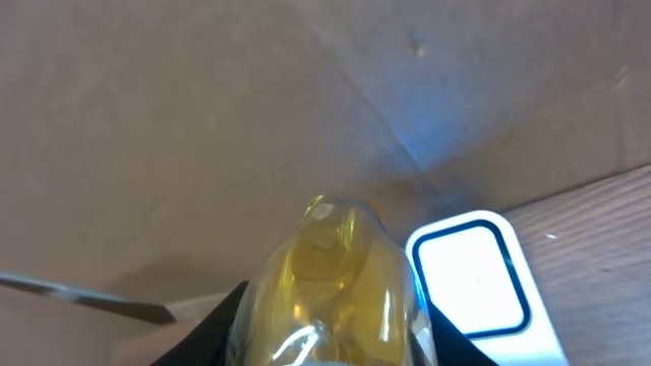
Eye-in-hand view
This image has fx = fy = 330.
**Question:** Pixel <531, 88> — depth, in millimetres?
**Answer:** 225 millimetres

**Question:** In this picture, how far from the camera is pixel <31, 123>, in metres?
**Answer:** 0.240 metres

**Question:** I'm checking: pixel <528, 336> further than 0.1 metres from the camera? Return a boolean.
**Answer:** true

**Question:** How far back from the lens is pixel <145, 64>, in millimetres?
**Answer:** 204 millimetres

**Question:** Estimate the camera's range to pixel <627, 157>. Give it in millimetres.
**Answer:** 285 millimetres

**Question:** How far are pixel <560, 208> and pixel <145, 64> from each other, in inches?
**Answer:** 14.4 inches

